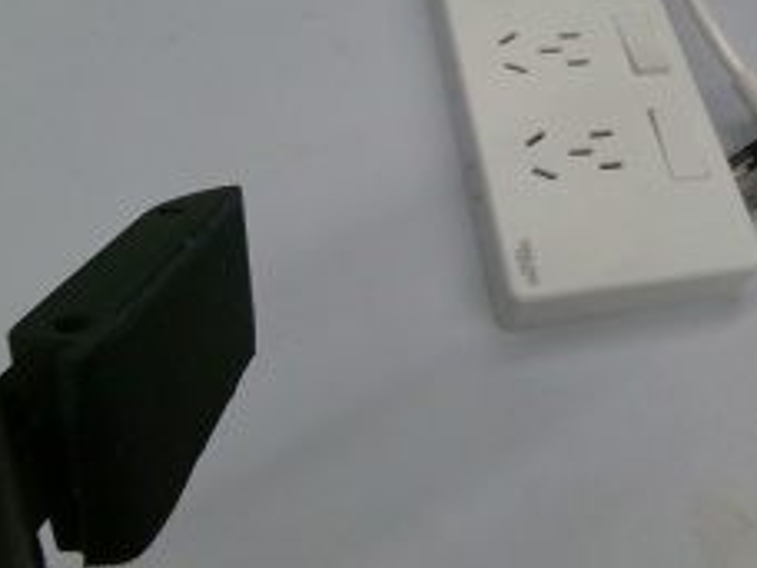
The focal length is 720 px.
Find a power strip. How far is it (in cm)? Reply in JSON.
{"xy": [612, 224], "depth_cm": 23.0}
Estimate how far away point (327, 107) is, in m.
0.27
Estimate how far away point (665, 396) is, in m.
0.23
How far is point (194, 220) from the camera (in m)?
0.09
